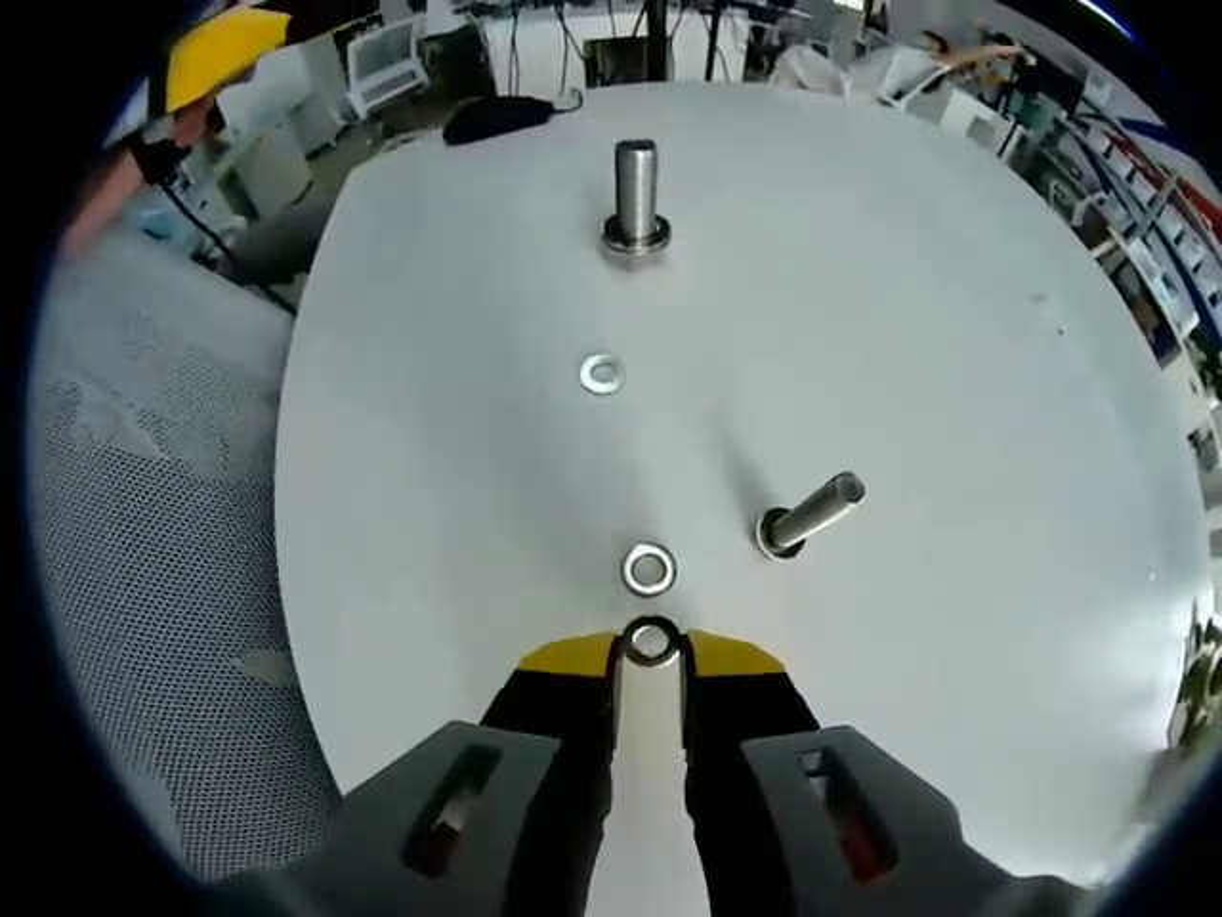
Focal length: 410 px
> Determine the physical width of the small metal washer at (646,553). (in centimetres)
approx. 1.9 cm
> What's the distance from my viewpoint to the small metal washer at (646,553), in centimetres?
approx. 14.3 cm
